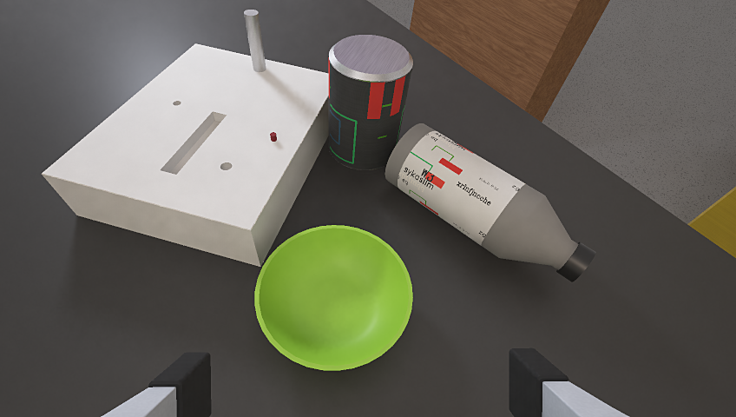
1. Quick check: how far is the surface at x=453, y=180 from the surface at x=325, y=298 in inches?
5.6
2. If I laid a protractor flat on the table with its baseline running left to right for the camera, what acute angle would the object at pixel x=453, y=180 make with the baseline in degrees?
42
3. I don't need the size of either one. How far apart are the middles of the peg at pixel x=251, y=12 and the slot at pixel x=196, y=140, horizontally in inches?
4.8
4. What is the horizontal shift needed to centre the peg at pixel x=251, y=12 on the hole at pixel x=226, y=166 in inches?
5.8
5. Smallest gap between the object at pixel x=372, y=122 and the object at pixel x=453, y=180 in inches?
0.8
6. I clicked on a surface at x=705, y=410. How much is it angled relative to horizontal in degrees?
0
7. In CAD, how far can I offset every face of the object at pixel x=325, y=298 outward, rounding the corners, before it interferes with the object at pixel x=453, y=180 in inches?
2.4
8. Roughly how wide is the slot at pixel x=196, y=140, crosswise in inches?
0.6
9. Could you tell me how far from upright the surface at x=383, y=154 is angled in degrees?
0
